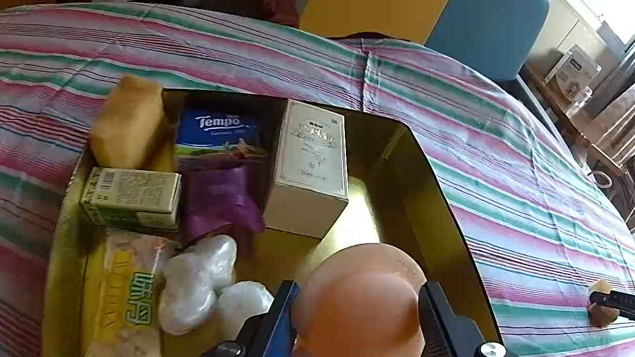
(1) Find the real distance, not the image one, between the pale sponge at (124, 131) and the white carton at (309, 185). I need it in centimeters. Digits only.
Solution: 14
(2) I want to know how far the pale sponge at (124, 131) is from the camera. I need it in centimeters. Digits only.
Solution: 17
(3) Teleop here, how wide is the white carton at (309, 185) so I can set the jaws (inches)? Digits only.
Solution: 2
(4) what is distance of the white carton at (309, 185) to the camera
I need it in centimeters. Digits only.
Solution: 20
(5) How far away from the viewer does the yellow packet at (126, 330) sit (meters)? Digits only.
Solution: 0.13
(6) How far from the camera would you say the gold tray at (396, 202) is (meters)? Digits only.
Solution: 0.31
